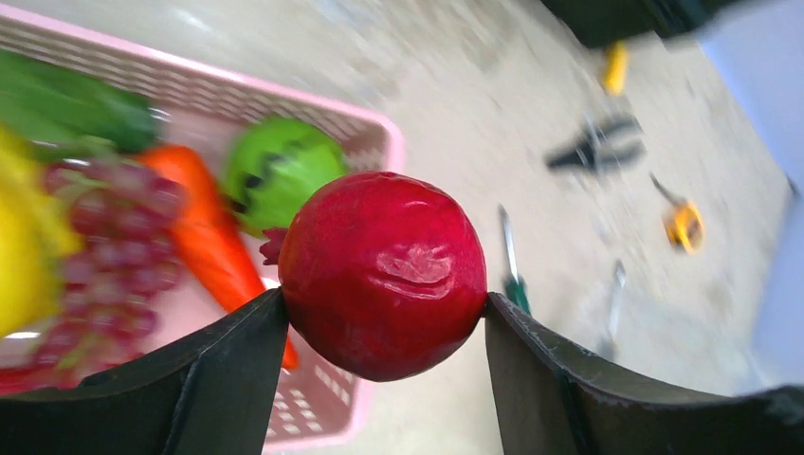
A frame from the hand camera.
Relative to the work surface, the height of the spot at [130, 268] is 5.3cm.
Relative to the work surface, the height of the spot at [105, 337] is 4.6cm.
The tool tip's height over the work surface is 19.1cm.
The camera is 32.2cm above the work surface.
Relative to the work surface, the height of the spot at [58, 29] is 8.6cm.
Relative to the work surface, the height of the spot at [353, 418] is 8.6cm.
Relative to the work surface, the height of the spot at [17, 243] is 6.4cm.
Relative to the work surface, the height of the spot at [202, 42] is 0.0cm.
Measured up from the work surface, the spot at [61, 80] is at 4.7cm.
